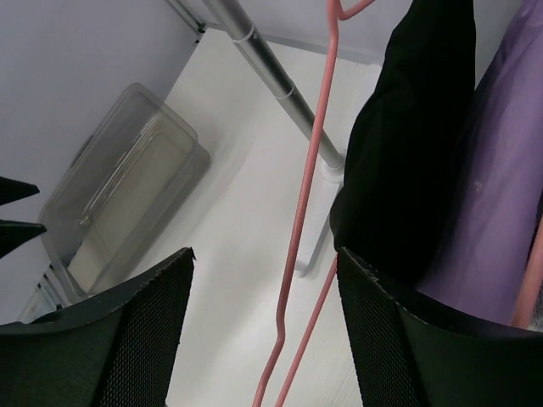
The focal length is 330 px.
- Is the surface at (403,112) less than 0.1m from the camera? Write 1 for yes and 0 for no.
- 0
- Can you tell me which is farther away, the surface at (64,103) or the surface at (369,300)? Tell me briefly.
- the surface at (64,103)
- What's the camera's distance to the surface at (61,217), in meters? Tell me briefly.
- About 0.804m from the camera.
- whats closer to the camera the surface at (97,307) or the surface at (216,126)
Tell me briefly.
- the surface at (97,307)
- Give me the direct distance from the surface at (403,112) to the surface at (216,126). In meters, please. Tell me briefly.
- Just about 0.526m.
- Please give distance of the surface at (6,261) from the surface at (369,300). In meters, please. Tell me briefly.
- Best guess: 0.954m.
